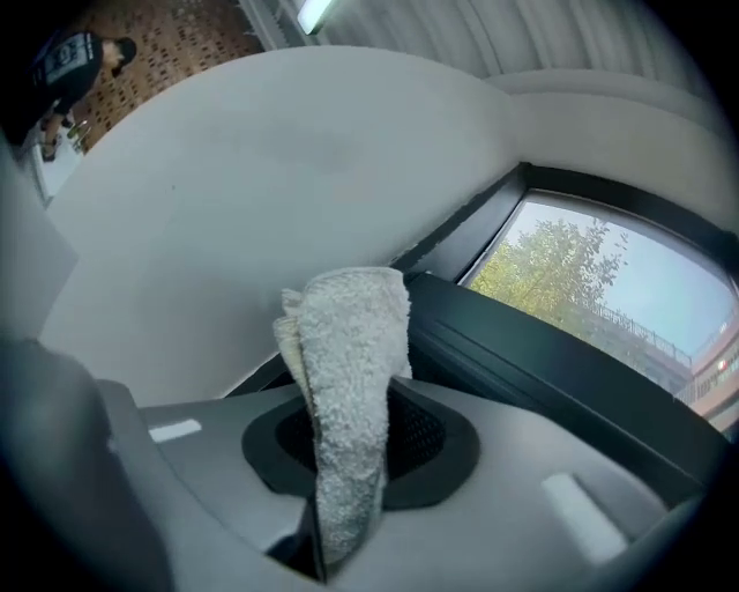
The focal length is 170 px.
Question: The point at (x=443, y=419) or the point at (x=308, y=334): which one is nearer the camera?
Answer: point at (x=443, y=419)

Question: The point at (x=445, y=427) or the point at (x=310, y=389): which one is nearer the camera?
Answer: point at (x=445, y=427)

Question: Could you check if the point at (x=322, y=402) is closer to the camera than 3 centimeters?
Answer: No.

Question: In this picture, how far from the camera is the point at (x=465, y=400)? (Unit: cm) Leave out the unit.
Answer: 6.8

